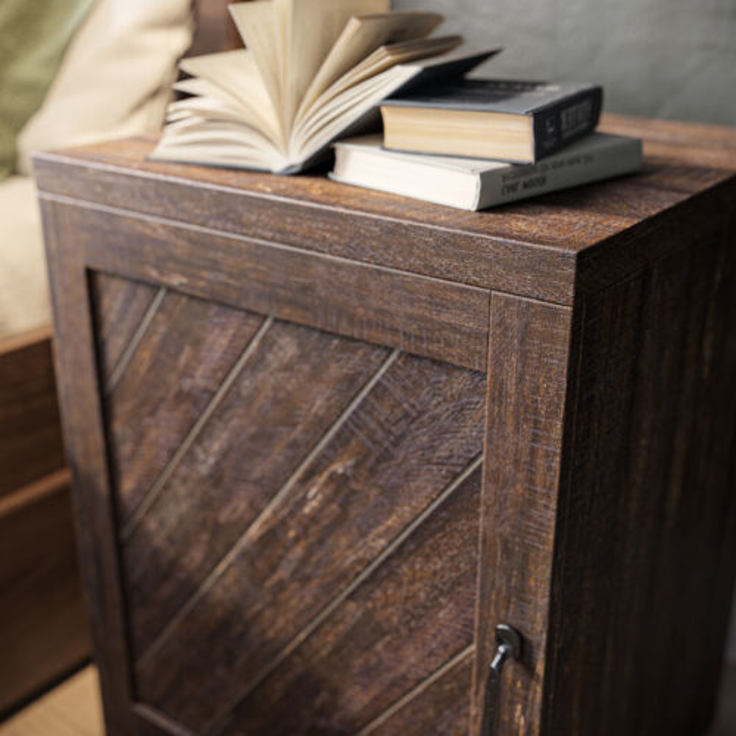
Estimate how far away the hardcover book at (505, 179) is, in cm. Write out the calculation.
Endpoints: (329, 176), (637, 170)
Real size ≈ 26.1 cm
Size in pixels = √((637 − 329)² + (176 − 170)²) = 308 px
Focal length ≈ 910 px
Depth = focal length × real size / size in pixels = 910 × 26.1 / 308 = 77.1 cm
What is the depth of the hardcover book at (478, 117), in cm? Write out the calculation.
Endpoints: (380, 113), (597, 125)
Real size ≈ 18.1 cm
Size in pixels = √((597 − 380)² + (125 − 113)²) = 217 px
Depth = focal length × real size / size in pixels = 910 × 18.1 / 217 = 75.9 cm
